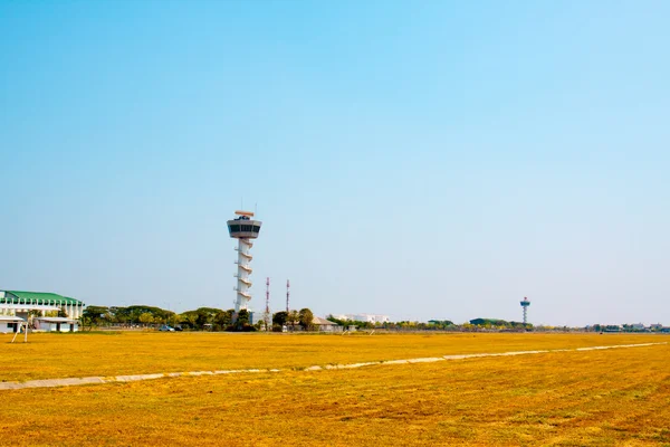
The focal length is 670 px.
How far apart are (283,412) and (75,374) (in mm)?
16378

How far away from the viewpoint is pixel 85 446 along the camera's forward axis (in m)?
16.5

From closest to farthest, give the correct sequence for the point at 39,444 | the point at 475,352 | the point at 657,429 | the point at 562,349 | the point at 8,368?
the point at 39,444
the point at 657,429
the point at 8,368
the point at 475,352
the point at 562,349

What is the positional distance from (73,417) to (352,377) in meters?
17.9

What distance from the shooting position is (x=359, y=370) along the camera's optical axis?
4097 centimetres

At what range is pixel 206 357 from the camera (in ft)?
174

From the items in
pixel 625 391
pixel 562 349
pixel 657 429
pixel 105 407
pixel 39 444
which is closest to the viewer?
pixel 39 444

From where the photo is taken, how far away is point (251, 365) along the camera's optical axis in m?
43.4

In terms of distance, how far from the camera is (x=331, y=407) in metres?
24.1

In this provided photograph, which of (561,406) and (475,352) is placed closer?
(561,406)

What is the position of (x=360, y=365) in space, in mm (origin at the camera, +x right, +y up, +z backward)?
(1668, -9453, -44656)

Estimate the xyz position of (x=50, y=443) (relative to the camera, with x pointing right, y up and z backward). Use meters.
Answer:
(-7.07, -5.46, -16.73)

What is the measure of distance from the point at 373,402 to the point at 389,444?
322 inches

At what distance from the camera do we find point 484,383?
1303 inches

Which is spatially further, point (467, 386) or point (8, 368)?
point (8, 368)

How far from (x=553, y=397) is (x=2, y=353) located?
4387cm

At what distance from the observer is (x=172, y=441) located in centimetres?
1723

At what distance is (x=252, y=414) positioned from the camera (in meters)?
22.3

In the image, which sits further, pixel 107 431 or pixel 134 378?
pixel 134 378

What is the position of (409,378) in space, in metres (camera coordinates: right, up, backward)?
(3.97, -8.28, -36.00)

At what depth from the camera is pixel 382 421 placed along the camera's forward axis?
68.8 feet

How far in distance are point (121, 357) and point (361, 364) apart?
18344 millimetres

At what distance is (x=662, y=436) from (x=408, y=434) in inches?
274
